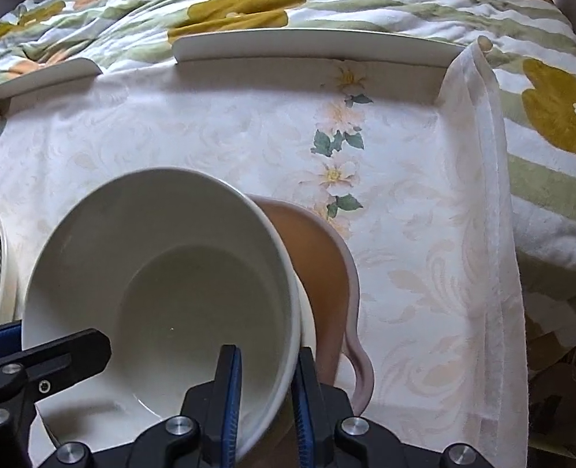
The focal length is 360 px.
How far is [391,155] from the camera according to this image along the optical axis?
23.5 cm

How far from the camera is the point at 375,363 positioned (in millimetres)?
178

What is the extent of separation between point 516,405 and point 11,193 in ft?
1.437

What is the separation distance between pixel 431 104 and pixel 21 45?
1.153 m

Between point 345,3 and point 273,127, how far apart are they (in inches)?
21.59

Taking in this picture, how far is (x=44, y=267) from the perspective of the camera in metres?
0.121

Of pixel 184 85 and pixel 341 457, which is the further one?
pixel 184 85

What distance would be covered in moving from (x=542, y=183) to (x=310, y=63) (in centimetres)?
36.6

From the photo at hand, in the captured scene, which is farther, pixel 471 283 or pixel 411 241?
pixel 411 241

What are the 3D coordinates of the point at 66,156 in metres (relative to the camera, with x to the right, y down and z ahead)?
(-0.209, -0.079, 0.287)

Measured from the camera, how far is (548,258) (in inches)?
15.24

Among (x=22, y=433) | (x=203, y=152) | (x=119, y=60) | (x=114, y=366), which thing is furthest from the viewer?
(x=119, y=60)

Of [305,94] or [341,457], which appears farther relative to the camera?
[305,94]

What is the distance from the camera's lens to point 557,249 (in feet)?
1.253

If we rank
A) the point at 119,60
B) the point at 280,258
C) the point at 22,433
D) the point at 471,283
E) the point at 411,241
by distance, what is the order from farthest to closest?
the point at 119,60 > the point at 411,241 > the point at 471,283 > the point at 280,258 > the point at 22,433

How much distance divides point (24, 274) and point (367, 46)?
13.27 inches

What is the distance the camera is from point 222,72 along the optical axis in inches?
11.51

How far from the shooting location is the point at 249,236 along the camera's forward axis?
5.06 inches

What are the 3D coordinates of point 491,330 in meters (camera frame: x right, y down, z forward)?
(0.101, 0.045, 0.150)

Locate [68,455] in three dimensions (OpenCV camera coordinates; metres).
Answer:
(-0.047, 0.047, 0.055)

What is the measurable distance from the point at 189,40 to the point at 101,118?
11.4 centimetres

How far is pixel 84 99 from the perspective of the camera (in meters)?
0.319

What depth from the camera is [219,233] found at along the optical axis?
0.459 ft
